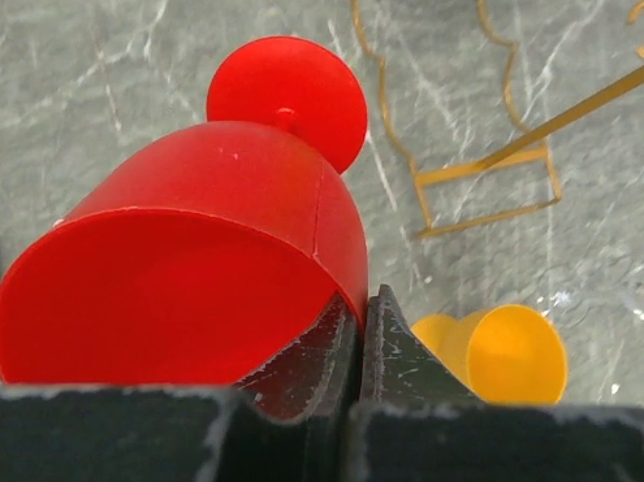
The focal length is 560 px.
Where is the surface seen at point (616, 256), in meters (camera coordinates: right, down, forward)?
(0.335, 0.018, 0.603)

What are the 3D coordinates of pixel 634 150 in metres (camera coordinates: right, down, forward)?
(0.372, -0.108, 0.625)

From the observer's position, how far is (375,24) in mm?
591

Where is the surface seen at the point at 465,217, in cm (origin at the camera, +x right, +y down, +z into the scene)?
(15.2, -2.5, 57.9)

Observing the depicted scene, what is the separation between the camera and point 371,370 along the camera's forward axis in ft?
0.286

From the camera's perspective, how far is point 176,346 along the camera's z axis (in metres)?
0.167

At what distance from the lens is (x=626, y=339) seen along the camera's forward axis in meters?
0.591

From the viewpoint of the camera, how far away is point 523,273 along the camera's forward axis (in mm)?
582

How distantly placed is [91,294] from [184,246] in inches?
1.06

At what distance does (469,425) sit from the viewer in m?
0.032

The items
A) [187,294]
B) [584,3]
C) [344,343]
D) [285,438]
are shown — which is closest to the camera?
[285,438]

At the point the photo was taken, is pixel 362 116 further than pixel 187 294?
Yes

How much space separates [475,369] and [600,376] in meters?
0.215

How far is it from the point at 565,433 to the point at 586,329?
624 millimetres

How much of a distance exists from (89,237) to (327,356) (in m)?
0.076

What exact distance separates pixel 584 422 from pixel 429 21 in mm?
632

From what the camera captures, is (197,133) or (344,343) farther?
(197,133)

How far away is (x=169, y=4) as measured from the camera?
558mm

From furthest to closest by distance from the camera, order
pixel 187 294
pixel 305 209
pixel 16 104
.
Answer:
1. pixel 16 104
2. pixel 187 294
3. pixel 305 209

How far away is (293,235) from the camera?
113mm

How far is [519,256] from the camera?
58.3cm

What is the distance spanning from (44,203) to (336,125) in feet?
1.174

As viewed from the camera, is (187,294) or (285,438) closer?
(285,438)
